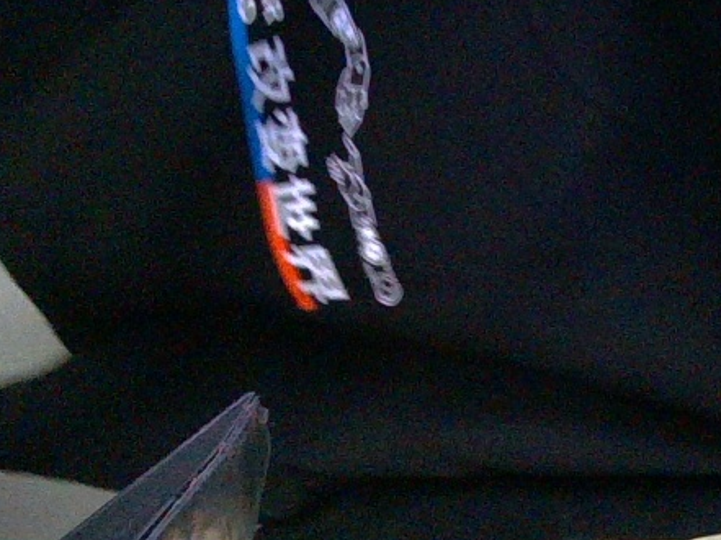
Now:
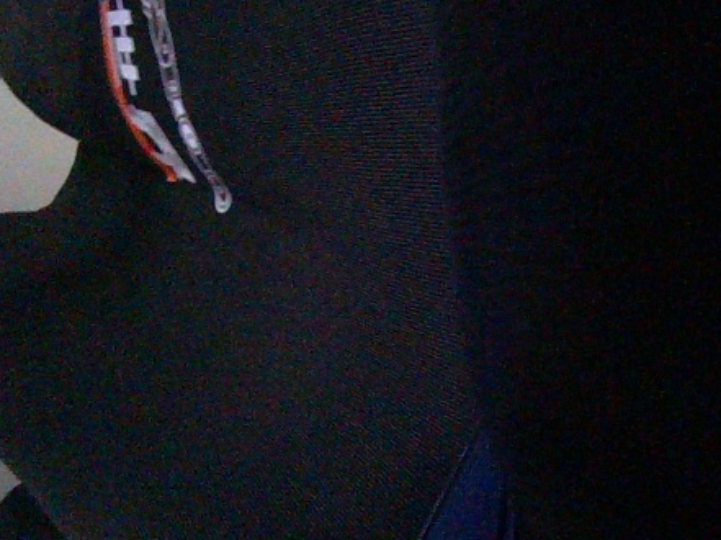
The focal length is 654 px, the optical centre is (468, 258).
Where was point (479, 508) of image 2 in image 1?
on the gripper
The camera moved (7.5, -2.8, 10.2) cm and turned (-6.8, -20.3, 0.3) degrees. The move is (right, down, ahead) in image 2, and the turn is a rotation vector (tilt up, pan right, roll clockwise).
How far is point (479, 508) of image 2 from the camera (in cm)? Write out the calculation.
Match in image 1: it moves with the camera, so can't triangulate
Depth ≈ 7.4 cm
